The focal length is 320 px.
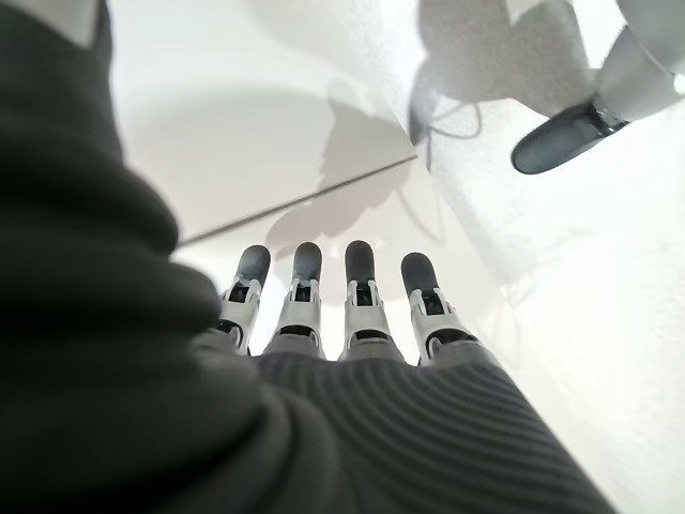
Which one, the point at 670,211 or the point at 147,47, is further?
the point at 670,211

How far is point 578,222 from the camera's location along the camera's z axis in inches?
17.50

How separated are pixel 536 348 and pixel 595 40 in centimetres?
42.1

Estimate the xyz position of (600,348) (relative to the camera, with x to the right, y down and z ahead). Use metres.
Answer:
(0.436, 0.135, 0.477)

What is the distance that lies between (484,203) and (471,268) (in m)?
0.142

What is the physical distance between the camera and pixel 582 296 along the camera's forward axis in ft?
1.536

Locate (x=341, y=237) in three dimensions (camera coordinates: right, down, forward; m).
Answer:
(0.020, -0.016, 0.228)

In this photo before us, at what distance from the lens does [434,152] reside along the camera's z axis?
19.81 inches

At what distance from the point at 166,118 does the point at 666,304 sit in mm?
630

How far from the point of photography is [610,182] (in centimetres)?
41.4

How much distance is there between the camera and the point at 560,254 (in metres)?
0.466

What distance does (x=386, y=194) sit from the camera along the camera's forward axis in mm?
315

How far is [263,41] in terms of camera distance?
0.267 meters

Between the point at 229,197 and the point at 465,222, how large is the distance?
45.0cm

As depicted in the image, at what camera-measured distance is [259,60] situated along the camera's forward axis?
0.249 metres

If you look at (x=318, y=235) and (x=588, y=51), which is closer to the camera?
(x=318, y=235)

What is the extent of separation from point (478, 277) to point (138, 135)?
1.329 ft

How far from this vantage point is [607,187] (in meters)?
0.418

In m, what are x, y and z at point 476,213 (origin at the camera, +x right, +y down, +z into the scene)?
(0.256, -0.073, 0.501)

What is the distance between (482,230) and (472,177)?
8.6 cm
